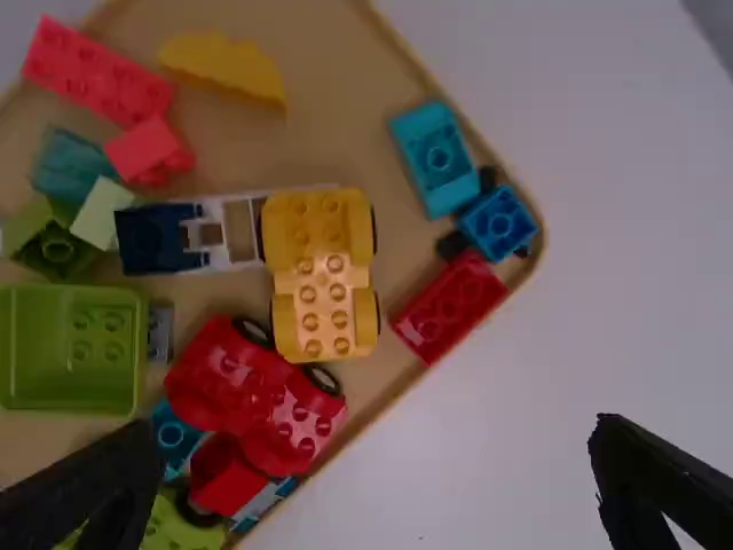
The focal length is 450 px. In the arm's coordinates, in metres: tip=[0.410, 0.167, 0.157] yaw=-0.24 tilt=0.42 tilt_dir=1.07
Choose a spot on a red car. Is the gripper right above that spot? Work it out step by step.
Red car: at (258, 395)
Where the gripper would land: (347, 328)
Gap right in the image ≈ -0.049 m
Gap up in the image ≈ -0.037 m
Image right, in the arm's axes = (cos(yaw), sin(yaw)) = (cos(-0.24), sin(-0.24)) = (0.971, -0.238)
Image up, in the arm's axes = (-sin(yaw), cos(yaw)) = (0.238, 0.971)
Move = gap right * image right + gap up * image up = -0.049 * (0.971, -0.238) + (-0.037) * (0.238, 0.971) = (-0.056, -0.024) m
Target = tip + move = (0.410, 0.167) + (-0.056, -0.024) = (0.354, 0.143) m
Distance to move = sqrt((-0.056)^2 + (-0.024)^2) = 0.061 m
Lined up (within 0.02 m)? 0.061 >= 0.02, so no
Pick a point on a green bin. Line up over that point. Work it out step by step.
Green bin: at (72, 350)
Where the gripper would land: (347, 328)
Gap right in the image ≈ -0.140 m
Gap up in the image ≈ -0.008 m
Image right, in the arm's axes = (cos(yaw), sin(yaw)) = (cos(-0.24), sin(-0.24)) = (0.971, -0.238)
Image up, in the arm's axes = (-sin(yaw), cos(yaw)) = (0.238, 0.971)
Move = gap right * image right + gap up * image up = -0.140 * (0.971, -0.238) + (-0.008) * (0.238, 0.971) = (-0.138, 0.026) m
Target = tip + move = (0.410, 0.167) + (-0.138, 0.026) = (0.272, 0.193) m
Distance to move = sqrt((-0.138)^2 + 0.026^2) = 0.140 m
Lined up to begin with (within 0.02 m)? 0.140 >= 0.02, so no
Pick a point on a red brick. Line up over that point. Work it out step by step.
Red brick: at (452, 307)
Where the gripper would land: (347, 328)
Gap right in the image ≈ 0.062 m
Gap up in the image ≈ 0.009 m
Image right, in the arm's axes = (cos(yaw), sin(yaw)) = (cos(-0.24), sin(-0.24)) = (0.971, -0.238)
Image up, in the arm's axes = (-sin(yaw), cos(yaw)) = (0.238, 0.971)
Move = gap right * image right + gap up * image up = 0.062 * (0.971, -0.238) + 0.009 * (0.238, 0.971) = (0.062, -0.006) m
Target = tip + move = (0.410, 0.167) + (0.062, -0.006) = (0.472, 0.161) m
Distance to move = sqrt(0.062^2 + (-0.006)^2) = 0.062 m
Lined up to begin with (within 0.02 m)? 0.062 >= 0.02, so no
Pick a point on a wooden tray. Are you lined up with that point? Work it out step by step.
Wooden tray: at (345, 39)
Where the gripper would land: (347, 328)
Gap right in the image ≈ 0.001 m
Gap up in the image ≈ 0.162 m
Image right, in the arm's axes = (cos(yaw), sin(yaw)) = (cos(-0.24), sin(-0.24)) = (0.971, -0.238)
Image up, in the arm's axes = (-sin(yaw), cos(yaw)) = (0.238, 0.971)
Move = gap right * image right + gap up * image up = 0.001 * (0.971, -0.238) + 0.162 * (0.238, 0.971) = (0.040, 0.157) m
Target = tip + move = (0.410, 0.167) + (0.040, 0.157) = (0.450, 0.324) m
Distance to move = sqrt(0.040^2 + 0.157^2) = 0.162 m
Lined up (within 0.02 m)? 0.162 >= 0.02, so no
